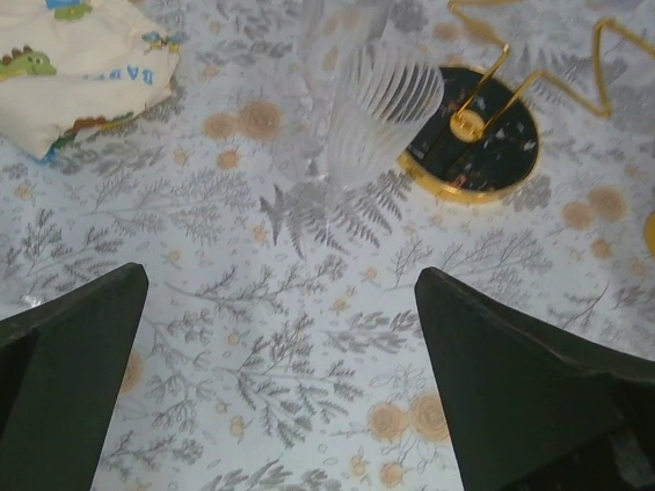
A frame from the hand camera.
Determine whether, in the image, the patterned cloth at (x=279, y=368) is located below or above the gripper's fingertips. below
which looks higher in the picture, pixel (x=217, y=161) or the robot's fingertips pixel (x=217, y=161)
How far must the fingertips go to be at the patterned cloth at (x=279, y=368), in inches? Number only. 9.7
